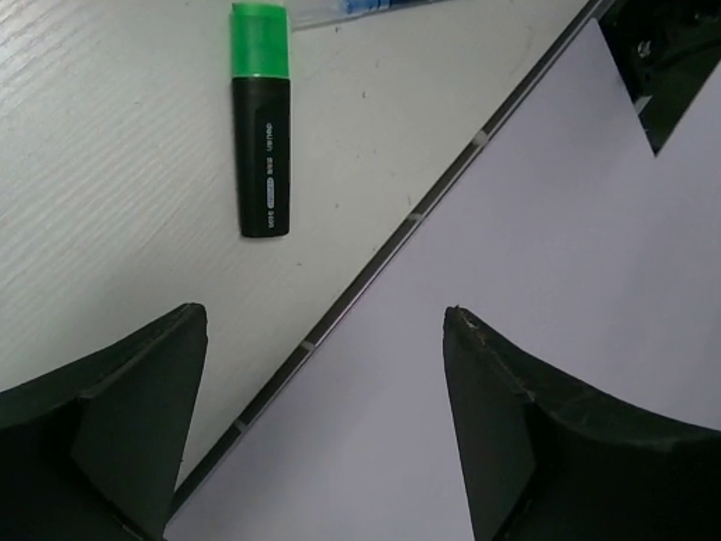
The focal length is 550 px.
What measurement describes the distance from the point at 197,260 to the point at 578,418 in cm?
20.9

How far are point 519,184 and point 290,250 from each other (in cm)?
16.2

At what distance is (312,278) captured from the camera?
288mm

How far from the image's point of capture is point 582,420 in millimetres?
74

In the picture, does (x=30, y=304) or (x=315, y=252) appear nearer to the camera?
(x=30, y=304)

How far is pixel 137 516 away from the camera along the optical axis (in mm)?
102

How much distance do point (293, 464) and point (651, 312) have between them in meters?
0.323

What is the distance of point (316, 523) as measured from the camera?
311 millimetres

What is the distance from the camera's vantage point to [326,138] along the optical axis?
0.280 metres

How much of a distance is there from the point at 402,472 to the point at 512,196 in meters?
0.185

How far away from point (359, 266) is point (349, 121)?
7.7cm

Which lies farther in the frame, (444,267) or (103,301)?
(444,267)

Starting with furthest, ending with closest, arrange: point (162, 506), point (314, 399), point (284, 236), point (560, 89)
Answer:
point (560, 89), point (314, 399), point (284, 236), point (162, 506)

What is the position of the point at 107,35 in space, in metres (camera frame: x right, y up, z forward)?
(-0.105, 0.097, 0.220)

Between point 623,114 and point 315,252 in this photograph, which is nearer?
point 315,252

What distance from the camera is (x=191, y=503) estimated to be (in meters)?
0.270

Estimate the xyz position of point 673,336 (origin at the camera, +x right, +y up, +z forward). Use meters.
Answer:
(0.268, -0.056, 0.479)

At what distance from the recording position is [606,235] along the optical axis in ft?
1.341

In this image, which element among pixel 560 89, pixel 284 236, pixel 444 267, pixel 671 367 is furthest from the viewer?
pixel 671 367

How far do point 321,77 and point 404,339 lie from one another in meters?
0.152

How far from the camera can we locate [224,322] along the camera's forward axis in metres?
0.266

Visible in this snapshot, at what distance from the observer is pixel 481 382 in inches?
4.30

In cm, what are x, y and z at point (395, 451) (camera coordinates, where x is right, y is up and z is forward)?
(2.1, -10.8, 33.4)
